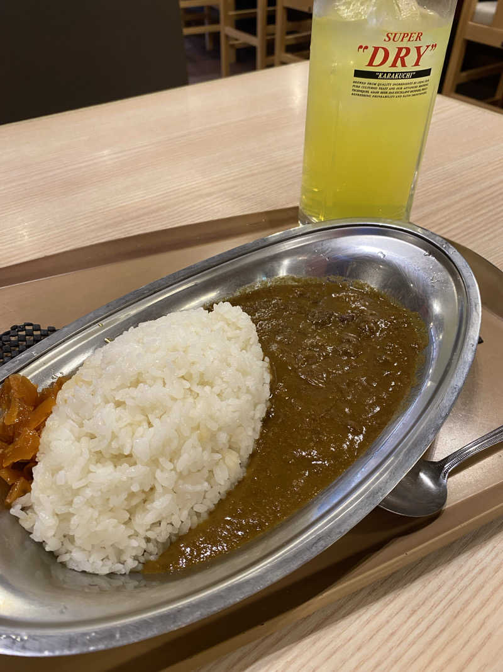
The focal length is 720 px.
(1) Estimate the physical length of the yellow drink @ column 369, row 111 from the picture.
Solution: Approximately 11.4 cm
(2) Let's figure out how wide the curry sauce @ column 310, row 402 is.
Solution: Approximately 9.1 cm
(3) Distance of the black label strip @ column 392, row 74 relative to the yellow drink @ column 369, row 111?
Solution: Approximately 2.3 cm
